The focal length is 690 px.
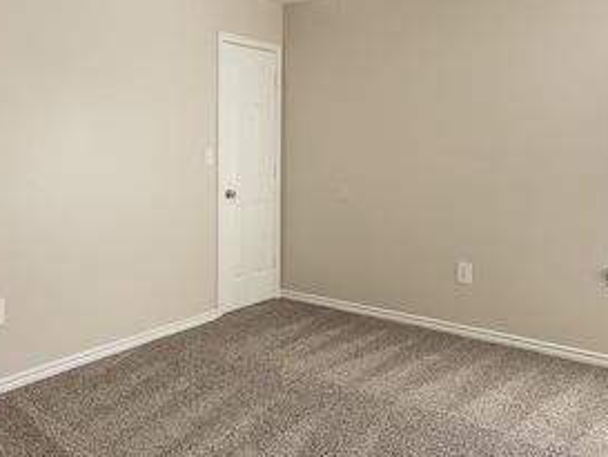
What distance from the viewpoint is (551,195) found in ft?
14.1

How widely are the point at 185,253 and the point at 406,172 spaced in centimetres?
156

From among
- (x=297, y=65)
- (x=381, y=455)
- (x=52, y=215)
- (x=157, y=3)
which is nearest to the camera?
(x=381, y=455)

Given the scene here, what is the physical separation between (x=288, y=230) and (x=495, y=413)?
7.86 ft

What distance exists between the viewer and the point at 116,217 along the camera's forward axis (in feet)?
12.8

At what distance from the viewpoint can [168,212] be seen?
169 inches

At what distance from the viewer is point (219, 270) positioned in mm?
4780

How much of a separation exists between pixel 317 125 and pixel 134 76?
161 cm

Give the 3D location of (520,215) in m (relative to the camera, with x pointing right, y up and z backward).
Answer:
(1.24, 0.07, -4.40)

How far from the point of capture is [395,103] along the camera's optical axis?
15.8 ft

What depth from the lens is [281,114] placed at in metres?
5.30

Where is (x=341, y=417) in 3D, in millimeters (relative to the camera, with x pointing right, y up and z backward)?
(156, -869, -3219)

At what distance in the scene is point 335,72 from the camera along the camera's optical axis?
5.05m

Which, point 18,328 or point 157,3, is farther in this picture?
point 157,3

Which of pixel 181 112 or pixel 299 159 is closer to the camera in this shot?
pixel 181 112

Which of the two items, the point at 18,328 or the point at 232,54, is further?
the point at 232,54

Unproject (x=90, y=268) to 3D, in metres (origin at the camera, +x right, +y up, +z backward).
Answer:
(-1.21, -0.22, -3.74)

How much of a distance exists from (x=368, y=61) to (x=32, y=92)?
2.41 metres

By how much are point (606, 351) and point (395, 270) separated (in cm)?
134

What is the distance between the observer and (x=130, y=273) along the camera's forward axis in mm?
4033

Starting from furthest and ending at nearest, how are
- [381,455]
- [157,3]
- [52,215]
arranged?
1. [157,3]
2. [52,215]
3. [381,455]

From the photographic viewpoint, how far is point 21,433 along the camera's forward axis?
2813 millimetres

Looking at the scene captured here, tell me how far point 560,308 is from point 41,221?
298cm
